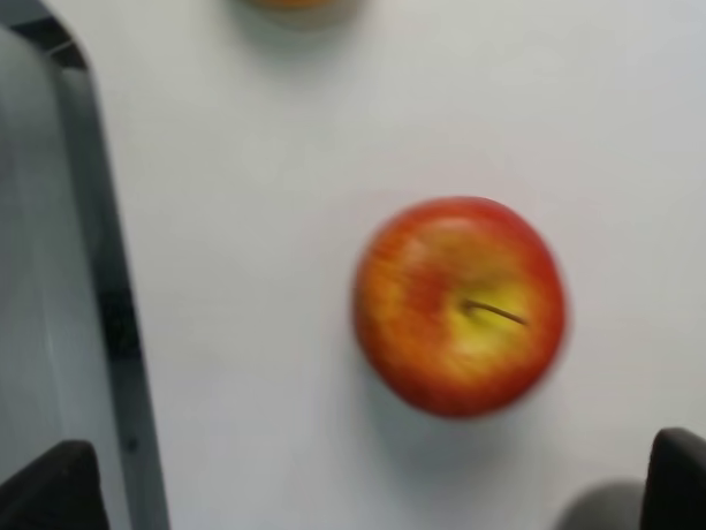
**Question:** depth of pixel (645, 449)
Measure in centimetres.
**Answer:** approximately 30.1 centimetres

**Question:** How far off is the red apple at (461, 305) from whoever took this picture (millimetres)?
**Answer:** approximately 230 millimetres

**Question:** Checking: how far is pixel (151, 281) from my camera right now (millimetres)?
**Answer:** approximately 305 millimetres

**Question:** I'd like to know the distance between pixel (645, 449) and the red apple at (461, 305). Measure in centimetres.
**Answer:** approximately 13.2 centimetres

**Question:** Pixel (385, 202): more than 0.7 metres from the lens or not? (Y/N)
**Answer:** N

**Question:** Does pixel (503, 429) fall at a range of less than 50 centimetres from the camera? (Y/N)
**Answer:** Y

